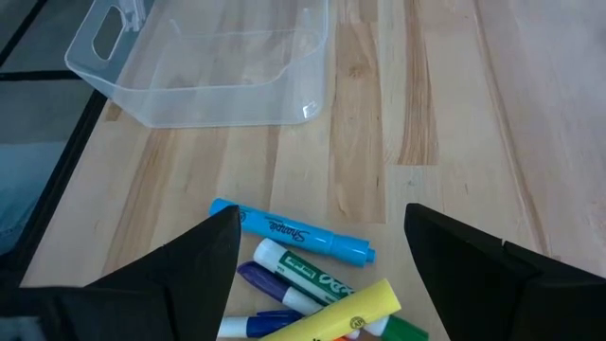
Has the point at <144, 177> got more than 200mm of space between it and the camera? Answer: yes
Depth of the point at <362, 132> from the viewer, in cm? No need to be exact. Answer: 26cm
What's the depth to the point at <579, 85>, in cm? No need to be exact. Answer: 25cm
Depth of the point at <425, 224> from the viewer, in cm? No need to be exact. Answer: 9cm
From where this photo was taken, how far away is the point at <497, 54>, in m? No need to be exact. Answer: 0.28m
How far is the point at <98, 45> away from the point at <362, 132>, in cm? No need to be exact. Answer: 24cm
